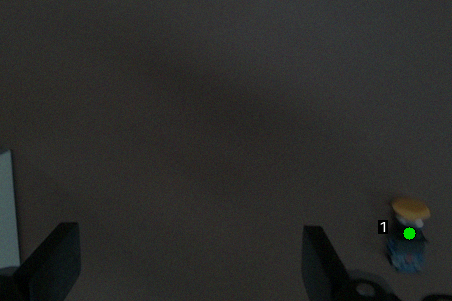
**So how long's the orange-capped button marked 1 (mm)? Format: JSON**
{"value_mm": 87}

